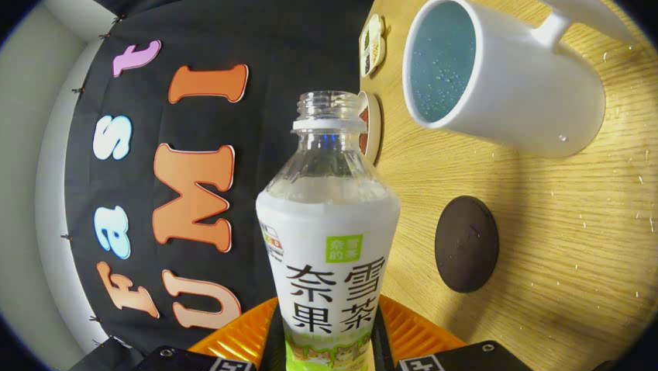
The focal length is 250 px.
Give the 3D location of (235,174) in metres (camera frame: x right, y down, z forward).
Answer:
(-0.257, -0.036, 0.665)

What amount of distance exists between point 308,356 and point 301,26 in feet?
3.117

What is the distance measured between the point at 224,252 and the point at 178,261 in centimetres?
16.9

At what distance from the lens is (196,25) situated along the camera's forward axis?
67.3 cm

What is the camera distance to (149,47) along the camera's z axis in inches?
25.99

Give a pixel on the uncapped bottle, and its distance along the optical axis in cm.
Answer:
(327, 265), 8.8 cm

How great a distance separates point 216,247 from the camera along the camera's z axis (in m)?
0.659

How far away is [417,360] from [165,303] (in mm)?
925

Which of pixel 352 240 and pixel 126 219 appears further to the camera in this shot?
pixel 126 219

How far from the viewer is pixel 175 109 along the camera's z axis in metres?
0.657

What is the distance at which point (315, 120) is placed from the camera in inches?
3.71

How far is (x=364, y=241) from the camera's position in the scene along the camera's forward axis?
0.088 metres

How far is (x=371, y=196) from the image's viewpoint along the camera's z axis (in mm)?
89

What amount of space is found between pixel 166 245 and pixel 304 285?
2.496 feet

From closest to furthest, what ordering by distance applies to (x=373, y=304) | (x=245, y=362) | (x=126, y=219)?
(x=245, y=362), (x=373, y=304), (x=126, y=219)

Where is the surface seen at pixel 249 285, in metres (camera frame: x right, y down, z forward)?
(-0.236, 0.336, 0.671)

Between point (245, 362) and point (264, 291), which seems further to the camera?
point (264, 291)

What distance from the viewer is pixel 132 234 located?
64.2 cm
